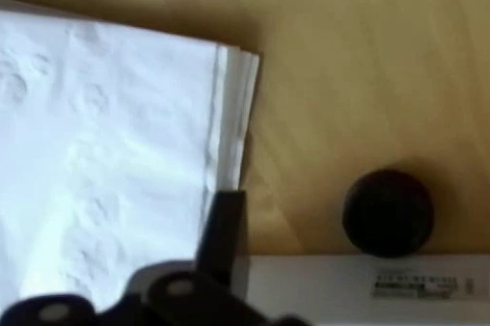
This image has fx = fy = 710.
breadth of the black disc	0.03 m
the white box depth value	0.24 m
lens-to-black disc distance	0.24 m
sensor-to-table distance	0.21 m
